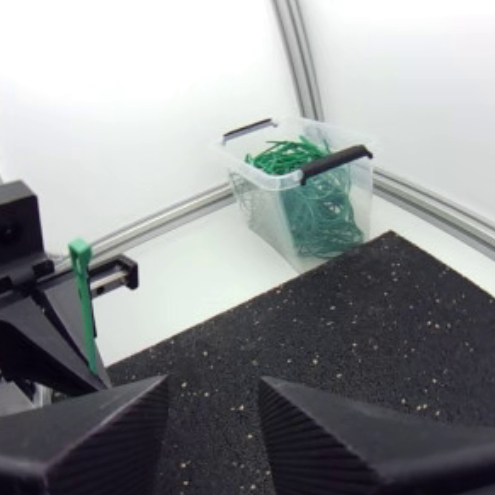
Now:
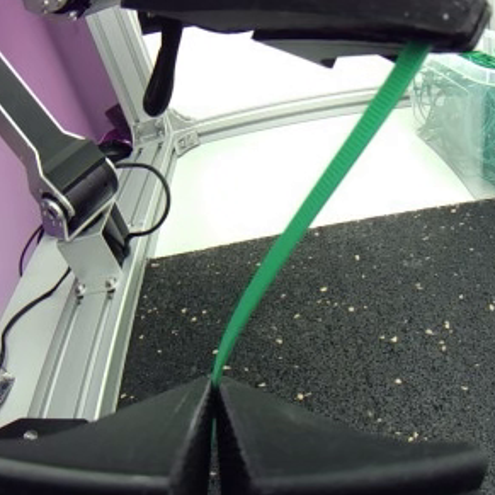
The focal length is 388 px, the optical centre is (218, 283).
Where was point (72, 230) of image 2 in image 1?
out of view
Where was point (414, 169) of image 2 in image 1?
[244, 262]
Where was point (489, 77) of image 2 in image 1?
[279, 182]
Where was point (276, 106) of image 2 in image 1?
[128, 229]
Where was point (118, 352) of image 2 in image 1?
hidden
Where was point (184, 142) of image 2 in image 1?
hidden
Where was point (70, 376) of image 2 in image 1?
hidden
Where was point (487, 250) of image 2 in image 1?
[307, 317]
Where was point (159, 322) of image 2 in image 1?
hidden
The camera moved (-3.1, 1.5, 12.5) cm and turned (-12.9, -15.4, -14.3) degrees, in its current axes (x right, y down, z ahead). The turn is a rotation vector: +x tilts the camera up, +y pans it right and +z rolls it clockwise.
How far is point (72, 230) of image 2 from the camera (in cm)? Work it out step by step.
In image 1: out of view, so can't triangulate
Depth by eye ≈ 36.8 cm
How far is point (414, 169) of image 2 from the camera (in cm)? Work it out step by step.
In image 1: (244, 262)
Lens distortion: too large to triangulate
Depth by eye ≈ 47.4 cm
